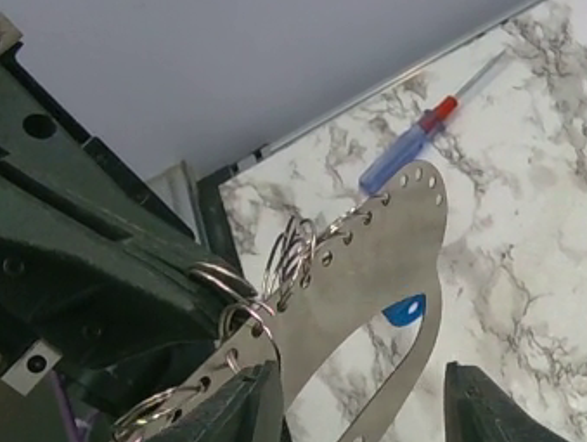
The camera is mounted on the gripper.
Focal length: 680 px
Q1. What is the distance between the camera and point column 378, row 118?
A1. 68.4 cm

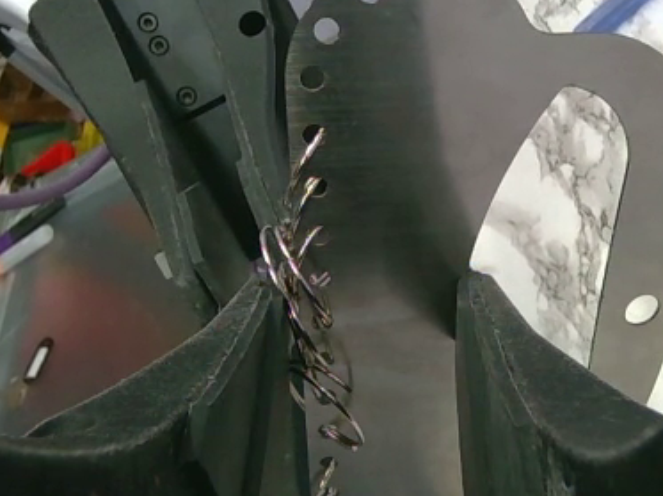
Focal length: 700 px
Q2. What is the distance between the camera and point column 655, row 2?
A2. 51.7 cm

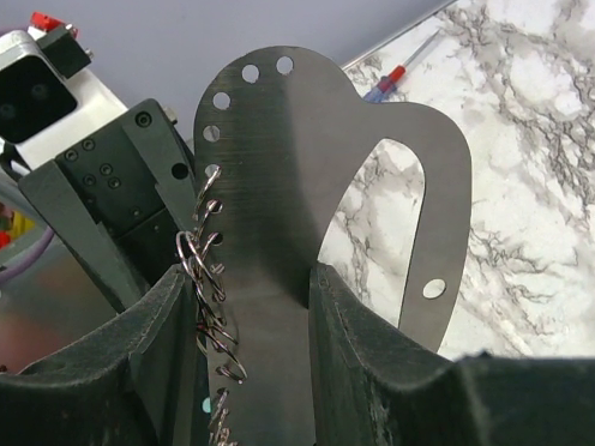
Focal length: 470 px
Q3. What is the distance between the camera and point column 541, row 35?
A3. 55.3 cm

